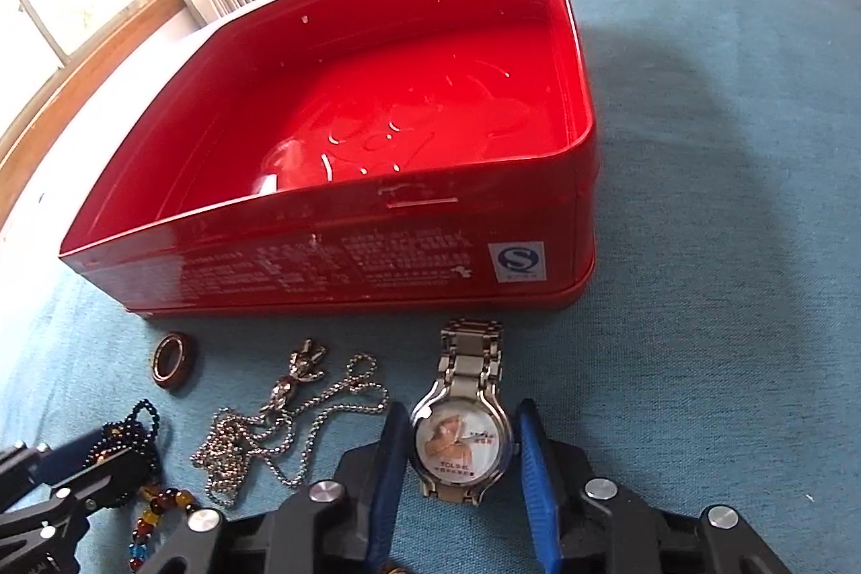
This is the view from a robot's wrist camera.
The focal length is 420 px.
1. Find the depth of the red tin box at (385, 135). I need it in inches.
8.1 in
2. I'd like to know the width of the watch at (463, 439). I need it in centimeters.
2.5 cm
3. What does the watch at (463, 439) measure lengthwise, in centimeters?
5.3 cm
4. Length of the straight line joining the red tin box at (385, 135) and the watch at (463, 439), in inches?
6.5 in
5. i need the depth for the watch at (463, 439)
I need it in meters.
0.107 m
